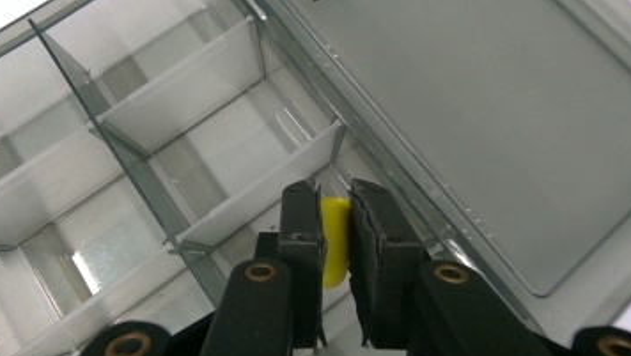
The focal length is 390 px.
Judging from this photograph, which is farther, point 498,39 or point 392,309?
point 498,39

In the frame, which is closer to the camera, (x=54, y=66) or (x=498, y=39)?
(x=54, y=66)

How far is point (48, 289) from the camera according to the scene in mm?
146

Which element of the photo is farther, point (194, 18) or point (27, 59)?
point (194, 18)

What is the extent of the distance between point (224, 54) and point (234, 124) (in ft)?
0.117

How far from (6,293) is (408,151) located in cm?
17.0

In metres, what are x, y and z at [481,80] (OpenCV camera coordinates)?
(0.069, -0.041, 0.166)

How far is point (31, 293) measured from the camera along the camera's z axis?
14.6 cm

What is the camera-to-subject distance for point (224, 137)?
162 mm

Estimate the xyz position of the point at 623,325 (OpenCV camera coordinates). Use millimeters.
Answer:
(113, 54, 147)

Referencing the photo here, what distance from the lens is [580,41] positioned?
0.559 feet

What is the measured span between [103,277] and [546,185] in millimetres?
179

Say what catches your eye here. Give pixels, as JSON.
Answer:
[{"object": "divider", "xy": [256, 201]}]

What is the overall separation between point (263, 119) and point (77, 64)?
78mm

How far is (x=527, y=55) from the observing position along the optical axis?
16.9cm

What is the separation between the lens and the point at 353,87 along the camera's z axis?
0.159m

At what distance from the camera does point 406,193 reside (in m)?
0.122

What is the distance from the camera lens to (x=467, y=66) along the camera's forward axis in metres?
0.167
